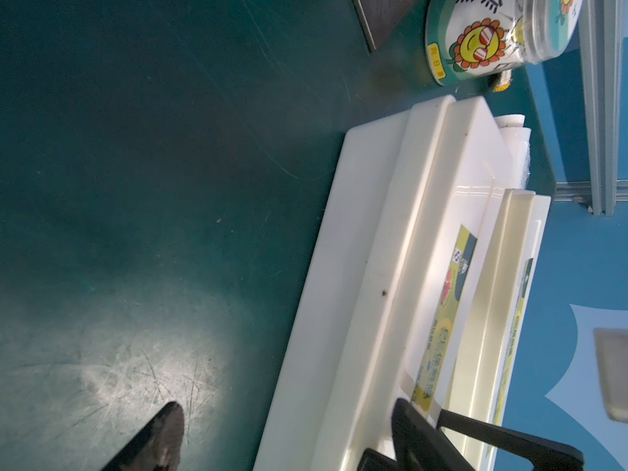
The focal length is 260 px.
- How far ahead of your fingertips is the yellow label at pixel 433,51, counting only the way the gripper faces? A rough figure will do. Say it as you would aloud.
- Twenty-two centimetres.
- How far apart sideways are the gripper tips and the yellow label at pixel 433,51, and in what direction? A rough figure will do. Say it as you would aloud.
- Thirteen centimetres to the right.
